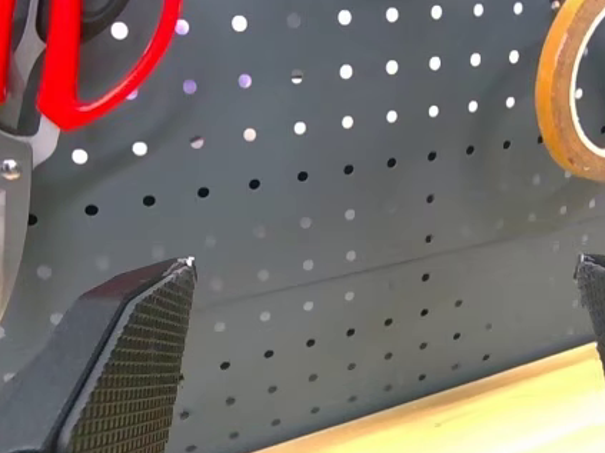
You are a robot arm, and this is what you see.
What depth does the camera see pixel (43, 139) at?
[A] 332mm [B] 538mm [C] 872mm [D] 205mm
[D]
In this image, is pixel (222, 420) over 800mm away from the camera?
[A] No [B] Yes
[A]
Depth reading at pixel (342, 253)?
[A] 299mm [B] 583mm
[A]
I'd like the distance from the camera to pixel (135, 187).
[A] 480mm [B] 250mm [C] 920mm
[B]
